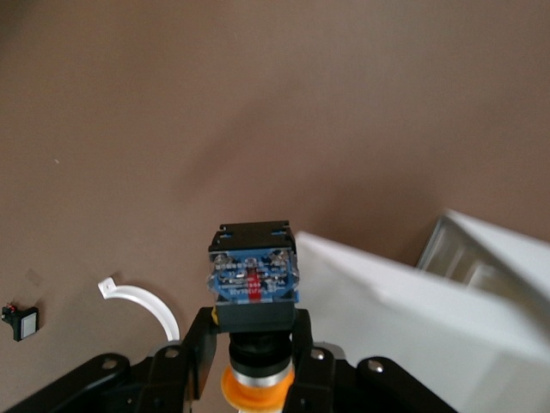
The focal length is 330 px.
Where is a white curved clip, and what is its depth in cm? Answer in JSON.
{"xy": [136, 294], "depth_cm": 51.5}
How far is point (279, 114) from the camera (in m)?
0.42
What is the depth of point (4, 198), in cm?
52.8
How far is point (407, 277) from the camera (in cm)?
20.4
